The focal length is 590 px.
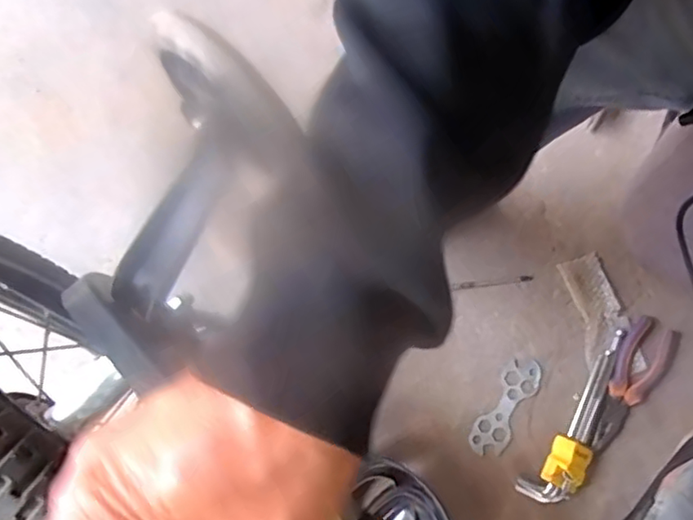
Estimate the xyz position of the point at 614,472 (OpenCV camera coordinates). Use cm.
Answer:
(31.6, 25.0, 66.1)

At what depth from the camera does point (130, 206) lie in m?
0.845

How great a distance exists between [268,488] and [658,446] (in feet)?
2.122

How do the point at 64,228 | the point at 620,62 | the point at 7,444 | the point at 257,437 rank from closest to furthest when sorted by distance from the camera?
the point at 257,437
the point at 7,444
the point at 620,62
the point at 64,228

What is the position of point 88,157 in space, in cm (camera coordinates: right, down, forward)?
(-34.1, -14.0, 86.6)

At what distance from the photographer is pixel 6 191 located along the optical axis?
2.713 ft

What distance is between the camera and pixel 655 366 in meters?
0.671

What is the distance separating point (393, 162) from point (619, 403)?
0.617m

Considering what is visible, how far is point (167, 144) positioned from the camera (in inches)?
34.68

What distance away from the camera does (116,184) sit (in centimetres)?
85.5

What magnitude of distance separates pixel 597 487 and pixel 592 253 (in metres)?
0.283

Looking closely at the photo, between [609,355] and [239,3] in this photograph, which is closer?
[609,355]

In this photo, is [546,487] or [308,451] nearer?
[308,451]

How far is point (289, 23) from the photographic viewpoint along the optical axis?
0.895 meters

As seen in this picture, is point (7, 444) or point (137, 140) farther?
point (137, 140)

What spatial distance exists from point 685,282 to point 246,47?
27.14 inches

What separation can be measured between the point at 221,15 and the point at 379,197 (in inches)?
31.90

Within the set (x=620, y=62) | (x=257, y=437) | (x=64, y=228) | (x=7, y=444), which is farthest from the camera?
(x=64, y=228)

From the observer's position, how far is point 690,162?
1.606 feet

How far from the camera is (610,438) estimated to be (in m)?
0.667

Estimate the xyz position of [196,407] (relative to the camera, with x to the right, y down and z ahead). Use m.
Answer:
(-0.041, 0.041, 0.176)

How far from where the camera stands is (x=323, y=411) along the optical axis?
173mm

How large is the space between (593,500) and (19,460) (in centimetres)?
61.4
